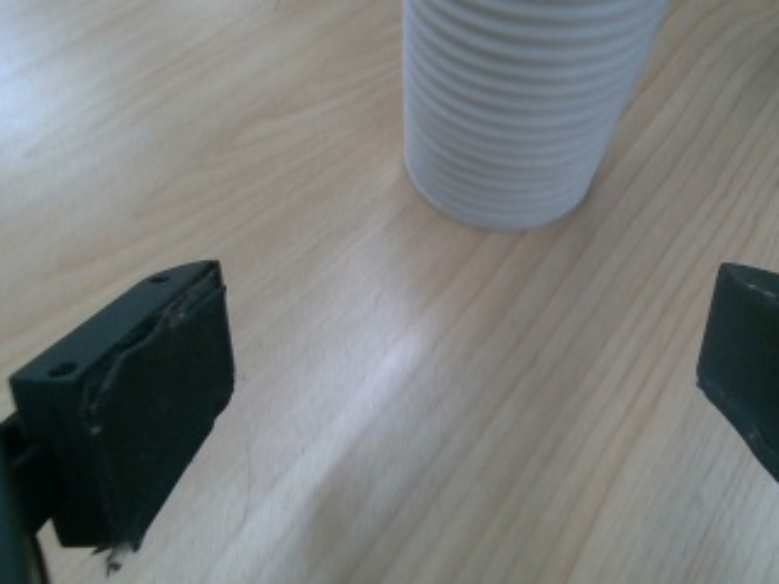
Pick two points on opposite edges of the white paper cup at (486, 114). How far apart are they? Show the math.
Real span ≈ 6.6 cm
Edge pixels: (405, 114), (619, 114)
Apparent span = 619 - 405 = 214 px
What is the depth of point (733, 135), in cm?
21.6
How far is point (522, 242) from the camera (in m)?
0.186
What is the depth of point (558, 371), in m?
0.162
